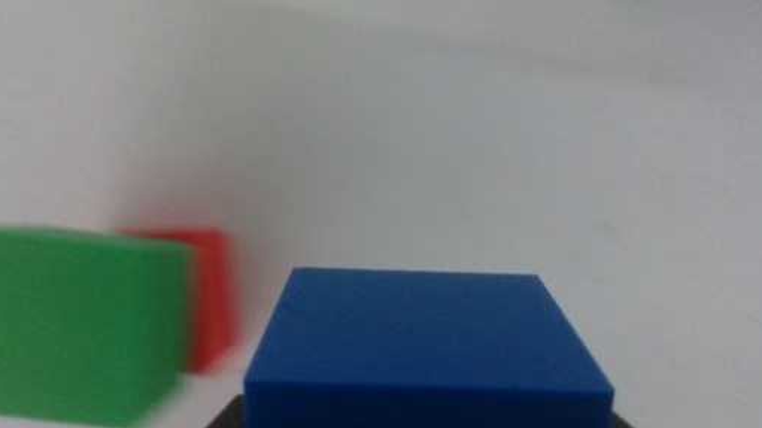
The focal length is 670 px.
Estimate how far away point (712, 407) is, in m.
0.29
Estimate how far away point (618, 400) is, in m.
0.28
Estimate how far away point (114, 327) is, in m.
0.17
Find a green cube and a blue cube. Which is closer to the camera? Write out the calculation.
Green cube: pixel (64, 324), depth ≈ 16.9 cm
Blue cube: pixel (425, 391), depth ≈ 9.5 cm
Depths: 9.5 < 16.9
Answer: blue cube
